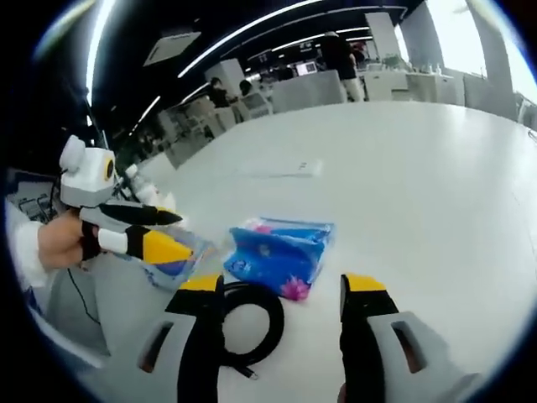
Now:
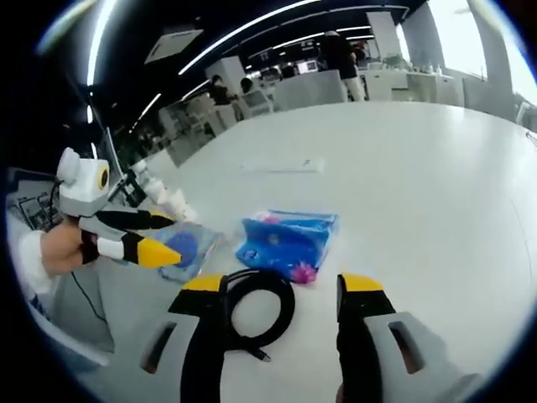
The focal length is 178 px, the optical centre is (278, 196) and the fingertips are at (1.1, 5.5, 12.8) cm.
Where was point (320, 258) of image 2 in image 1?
[314, 272]
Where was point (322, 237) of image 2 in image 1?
[317, 249]
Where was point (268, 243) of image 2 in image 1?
[259, 254]
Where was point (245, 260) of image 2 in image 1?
[234, 272]
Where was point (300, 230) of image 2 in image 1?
[292, 241]
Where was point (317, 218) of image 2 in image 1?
[312, 227]
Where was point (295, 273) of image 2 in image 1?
[286, 288]
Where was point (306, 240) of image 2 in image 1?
[299, 252]
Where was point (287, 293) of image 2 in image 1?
[276, 310]
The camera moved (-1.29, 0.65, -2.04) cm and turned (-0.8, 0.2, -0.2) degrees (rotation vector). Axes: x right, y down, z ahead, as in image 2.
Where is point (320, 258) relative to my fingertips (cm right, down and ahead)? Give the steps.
Match in image 1: (314, 272)
Lens distortion: too large to triangulate
Estimated depth: about 19.8 cm
Right of the camera: about 5.0 cm
Down from the camera: about 7.4 cm
Offset = (right, down, depth) - fingertips = (5.0, 7.4, 19.8) - (1.1, 5.5, 12.8) = (3.9, 1.9, 7.0) cm
Between the fingers? no
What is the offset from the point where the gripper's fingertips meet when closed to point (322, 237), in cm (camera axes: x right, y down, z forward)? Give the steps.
Match in image 1: (317, 249)
Lens distortion: small
With the camera's turn undone = (317, 249) rotated by (0.8, -0.2, 0.2) degrees = (316, 246)
Parallax in y = 246 - 237 = 9 px, too small to triangulate
Estimated depth: about 20.2 cm
Right of the camera: about 5.2 cm
Down from the camera: about 4.9 cm
Offset = (right, down, depth) - fingertips = (5.2, 4.9, 20.2) - (1.1, 5.5, 12.8) = (4.1, -0.6, 7.4) cm
Between the fingers? no
